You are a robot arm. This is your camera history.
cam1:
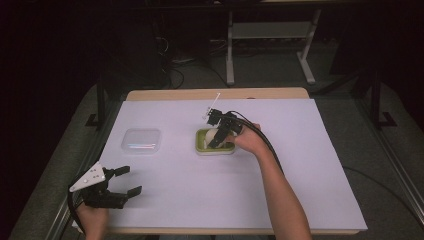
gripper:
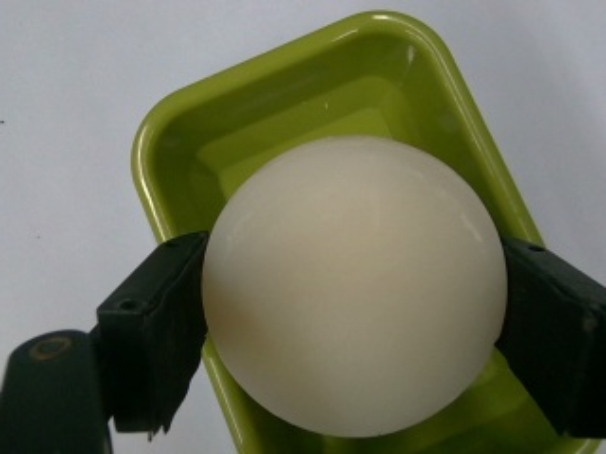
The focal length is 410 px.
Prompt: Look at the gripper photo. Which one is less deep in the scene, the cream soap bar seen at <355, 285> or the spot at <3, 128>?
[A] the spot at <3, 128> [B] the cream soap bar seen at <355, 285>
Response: [B]

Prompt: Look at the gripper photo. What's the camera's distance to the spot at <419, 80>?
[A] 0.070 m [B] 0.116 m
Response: [B]

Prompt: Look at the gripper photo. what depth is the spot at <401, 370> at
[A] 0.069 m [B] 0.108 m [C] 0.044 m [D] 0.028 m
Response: [A]

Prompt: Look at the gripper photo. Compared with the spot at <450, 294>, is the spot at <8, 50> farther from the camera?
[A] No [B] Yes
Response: [B]

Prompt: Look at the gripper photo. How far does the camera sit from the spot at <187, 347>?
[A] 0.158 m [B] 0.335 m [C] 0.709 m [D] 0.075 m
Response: [D]

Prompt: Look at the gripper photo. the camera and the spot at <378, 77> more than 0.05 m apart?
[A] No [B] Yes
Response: [B]

